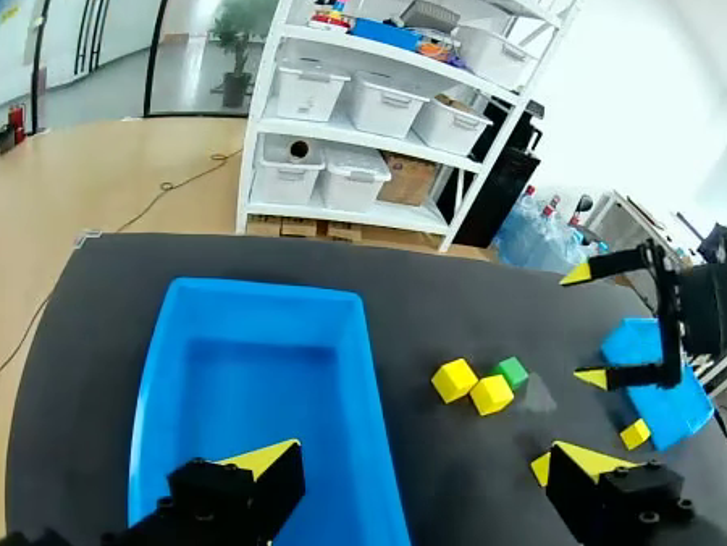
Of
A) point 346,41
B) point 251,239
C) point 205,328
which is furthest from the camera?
point 346,41

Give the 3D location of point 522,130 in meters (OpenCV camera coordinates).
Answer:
(0.791, -0.787, 1.545)

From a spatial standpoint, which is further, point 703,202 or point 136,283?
point 703,202

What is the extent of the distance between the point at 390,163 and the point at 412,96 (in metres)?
0.410

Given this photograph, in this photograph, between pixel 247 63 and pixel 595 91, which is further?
pixel 247 63

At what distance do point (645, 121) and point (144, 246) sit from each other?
309.6cm

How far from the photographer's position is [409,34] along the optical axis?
112.6 cm

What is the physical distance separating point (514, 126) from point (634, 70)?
137.5 cm

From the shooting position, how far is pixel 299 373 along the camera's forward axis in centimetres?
30.4

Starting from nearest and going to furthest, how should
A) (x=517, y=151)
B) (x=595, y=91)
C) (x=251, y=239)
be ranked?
(x=251, y=239) → (x=517, y=151) → (x=595, y=91)

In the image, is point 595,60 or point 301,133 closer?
point 301,133

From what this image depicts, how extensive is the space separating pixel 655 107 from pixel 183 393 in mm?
3179

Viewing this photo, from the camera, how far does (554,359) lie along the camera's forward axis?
0.414 metres

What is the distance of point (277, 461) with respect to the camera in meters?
0.084

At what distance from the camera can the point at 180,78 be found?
2.281m

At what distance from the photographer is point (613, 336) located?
0.440 meters

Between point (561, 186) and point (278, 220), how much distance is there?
6.705ft

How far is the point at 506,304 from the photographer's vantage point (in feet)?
1.560

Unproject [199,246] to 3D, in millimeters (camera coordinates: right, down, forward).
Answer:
(-203, -38, 386)

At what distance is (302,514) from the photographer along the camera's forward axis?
0.208 metres

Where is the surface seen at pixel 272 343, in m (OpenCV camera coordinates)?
(-0.090, 0.065, 0.319)

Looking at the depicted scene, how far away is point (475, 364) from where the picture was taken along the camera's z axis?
0.367 metres

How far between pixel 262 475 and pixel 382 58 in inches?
72.96
